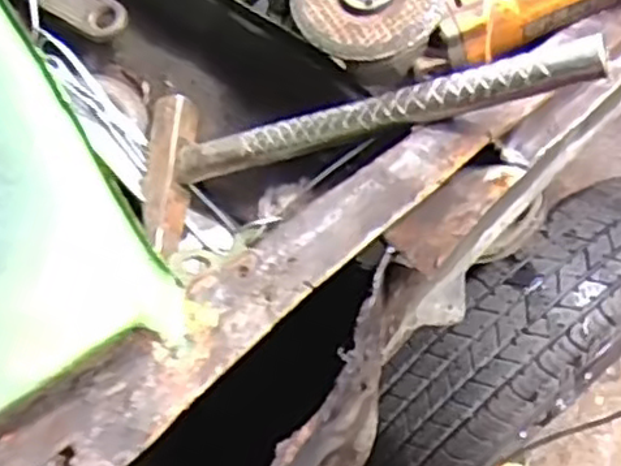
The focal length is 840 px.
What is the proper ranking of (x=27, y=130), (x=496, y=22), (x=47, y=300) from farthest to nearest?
(x=496, y=22)
(x=27, y=130)
(x=47, y=300)

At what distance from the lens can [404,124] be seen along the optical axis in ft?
1.474

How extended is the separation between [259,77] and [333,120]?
0.087 metres

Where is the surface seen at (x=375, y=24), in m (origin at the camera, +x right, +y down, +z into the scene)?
(0.034, -0.109, 0.433)

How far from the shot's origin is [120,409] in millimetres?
365

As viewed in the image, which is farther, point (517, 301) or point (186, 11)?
point (517, 301)

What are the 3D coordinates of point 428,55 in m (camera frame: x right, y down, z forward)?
(0.068, -0.101, 0.470)

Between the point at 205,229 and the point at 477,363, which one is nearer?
the point at 205,229

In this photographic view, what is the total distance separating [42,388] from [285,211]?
20.6cm

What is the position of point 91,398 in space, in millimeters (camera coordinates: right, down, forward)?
(-94, 72, 368)

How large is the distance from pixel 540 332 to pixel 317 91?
16.38 inches

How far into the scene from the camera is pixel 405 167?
17.27 inches

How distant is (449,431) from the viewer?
81.5cm

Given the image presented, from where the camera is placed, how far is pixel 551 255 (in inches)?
32.81

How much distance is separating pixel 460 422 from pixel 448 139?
1.434ft

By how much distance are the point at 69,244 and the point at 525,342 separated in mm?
534

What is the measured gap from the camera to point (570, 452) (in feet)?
4.408

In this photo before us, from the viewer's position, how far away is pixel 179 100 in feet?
1.734

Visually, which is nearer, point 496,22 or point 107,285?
point 107,285

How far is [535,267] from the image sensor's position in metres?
0.830

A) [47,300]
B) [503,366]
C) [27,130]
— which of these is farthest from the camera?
[503,366]

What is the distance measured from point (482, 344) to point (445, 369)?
0.143 feet

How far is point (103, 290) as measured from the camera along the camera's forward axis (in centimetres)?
38.0
